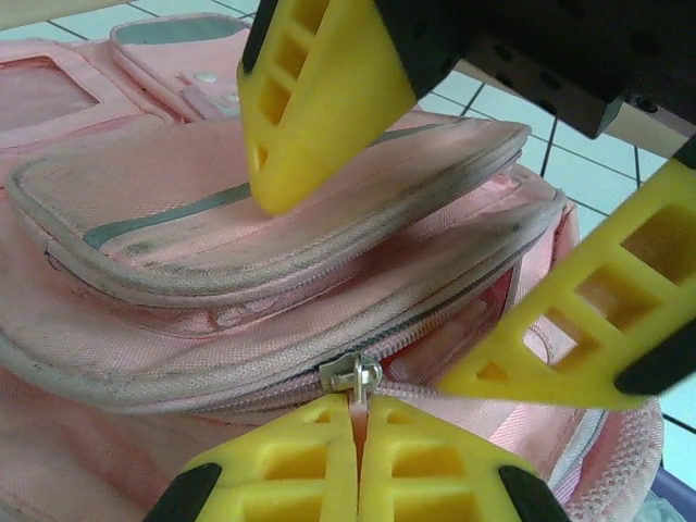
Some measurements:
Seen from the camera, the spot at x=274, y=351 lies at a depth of 98 mm.
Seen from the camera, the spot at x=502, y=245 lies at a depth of 121 mm.
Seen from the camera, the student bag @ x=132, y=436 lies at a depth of 136 mm.
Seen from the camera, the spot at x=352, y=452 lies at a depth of 67 mm.
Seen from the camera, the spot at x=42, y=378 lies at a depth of 102 mm.
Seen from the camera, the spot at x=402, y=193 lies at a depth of 126 mm.
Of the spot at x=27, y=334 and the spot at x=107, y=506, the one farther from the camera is the spot at x=107, y=506.
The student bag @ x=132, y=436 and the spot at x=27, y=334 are 47 mm apart.
